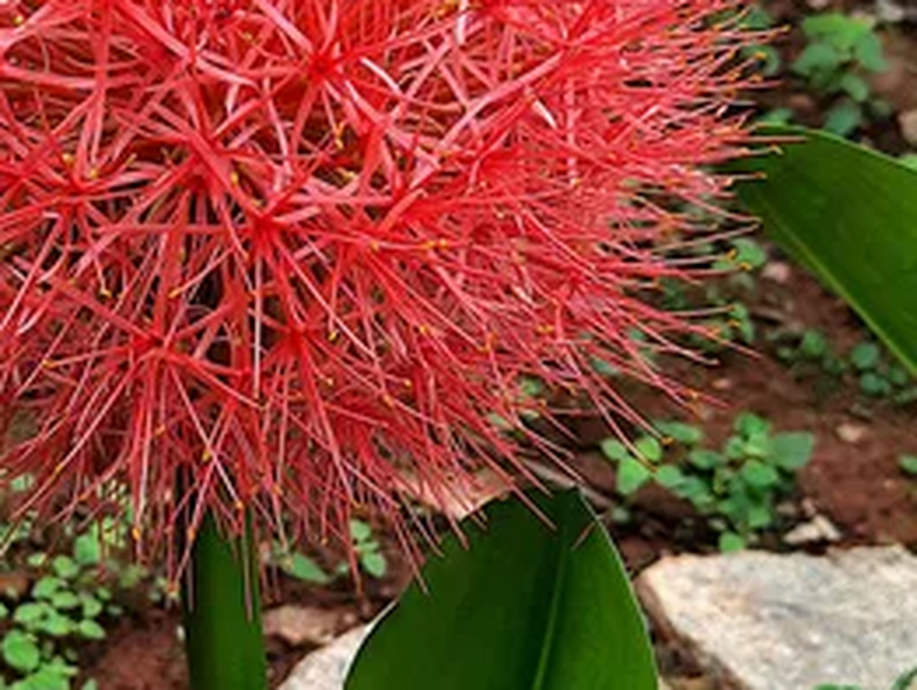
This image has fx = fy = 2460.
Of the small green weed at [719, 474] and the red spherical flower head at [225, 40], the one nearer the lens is the red spherical flower head.
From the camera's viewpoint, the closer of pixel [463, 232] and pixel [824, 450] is pixel [463, 232].
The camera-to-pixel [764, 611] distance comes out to 66 centimetres.
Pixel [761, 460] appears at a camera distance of 73 centimetres.
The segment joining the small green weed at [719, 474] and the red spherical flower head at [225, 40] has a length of 39 centimetres.
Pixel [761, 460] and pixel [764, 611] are 8 centimetres apart.
